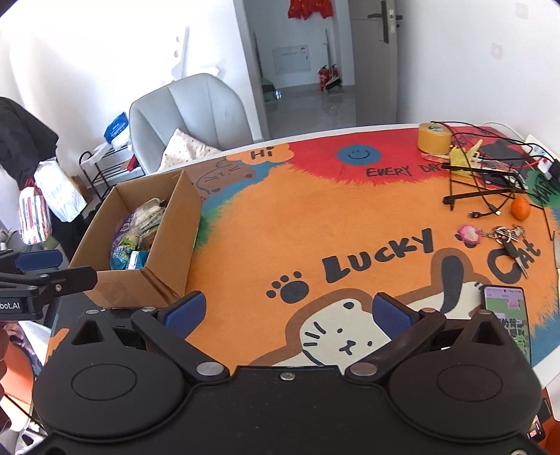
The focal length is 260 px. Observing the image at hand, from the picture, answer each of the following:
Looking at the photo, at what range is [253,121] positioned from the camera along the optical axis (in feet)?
6.48

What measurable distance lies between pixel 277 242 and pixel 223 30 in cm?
180.2

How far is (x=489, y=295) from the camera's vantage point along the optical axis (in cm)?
25.1

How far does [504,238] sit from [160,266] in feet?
1.63

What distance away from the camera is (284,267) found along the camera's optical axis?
1.162ft

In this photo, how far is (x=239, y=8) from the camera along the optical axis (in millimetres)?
1294

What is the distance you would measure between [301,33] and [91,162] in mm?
2822

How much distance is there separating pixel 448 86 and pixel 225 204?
3.394ft

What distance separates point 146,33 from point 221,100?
4.100 ft

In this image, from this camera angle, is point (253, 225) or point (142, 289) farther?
point (253, 225)

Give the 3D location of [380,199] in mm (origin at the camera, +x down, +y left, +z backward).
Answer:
(-53, -157, -423)

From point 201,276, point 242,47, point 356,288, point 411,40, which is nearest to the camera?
point 356,288

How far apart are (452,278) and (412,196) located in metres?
0.17

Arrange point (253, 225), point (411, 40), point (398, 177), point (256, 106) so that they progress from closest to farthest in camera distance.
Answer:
point (253, 225)
point (398, 177)
point (411, 40)
point (256, 106)

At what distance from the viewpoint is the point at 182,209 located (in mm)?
359

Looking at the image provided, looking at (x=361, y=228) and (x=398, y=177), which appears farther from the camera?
(x=398, y=177)

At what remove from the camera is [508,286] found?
0.820 ft

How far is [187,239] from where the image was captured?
36.0 centimetres

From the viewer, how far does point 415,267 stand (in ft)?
1.05

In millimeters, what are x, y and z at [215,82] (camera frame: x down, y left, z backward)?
(-592, 288, -901)

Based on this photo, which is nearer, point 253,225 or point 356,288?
point 356,288

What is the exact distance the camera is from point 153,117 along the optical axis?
0.84 meters

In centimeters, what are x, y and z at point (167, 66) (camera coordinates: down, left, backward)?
(-116.9, 85.5, -144.8)
